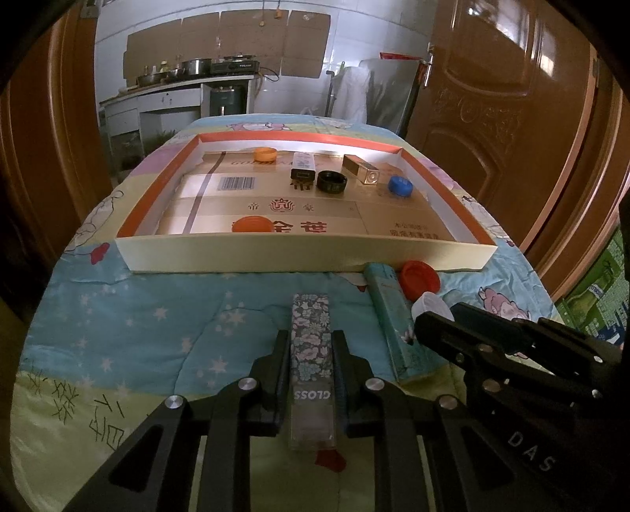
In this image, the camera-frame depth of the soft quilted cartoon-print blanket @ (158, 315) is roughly 12.2 centimetres.
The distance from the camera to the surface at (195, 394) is 9.8 centimetres.
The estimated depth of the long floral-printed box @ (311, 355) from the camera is 10.7 centimetres.
